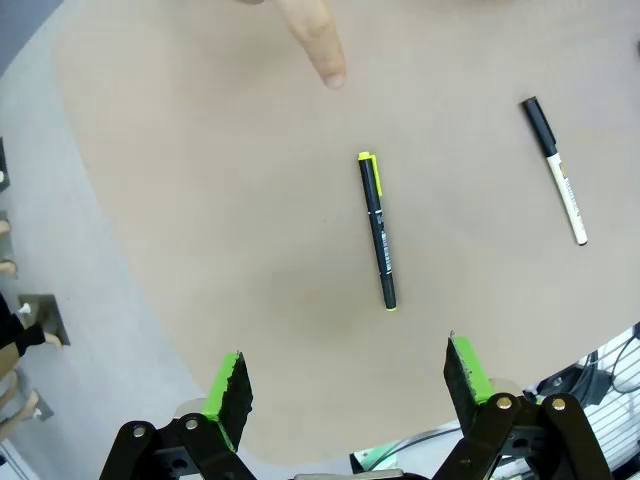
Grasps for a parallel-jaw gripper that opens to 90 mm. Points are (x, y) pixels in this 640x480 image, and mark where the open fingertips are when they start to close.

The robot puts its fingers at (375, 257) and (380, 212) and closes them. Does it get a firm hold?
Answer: No

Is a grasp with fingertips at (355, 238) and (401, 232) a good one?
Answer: Yes

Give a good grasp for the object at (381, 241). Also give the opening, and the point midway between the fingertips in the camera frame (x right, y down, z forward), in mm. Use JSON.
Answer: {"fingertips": [[358, 235], [397, 229]], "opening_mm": 33, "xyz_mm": [49, -9, 293]}

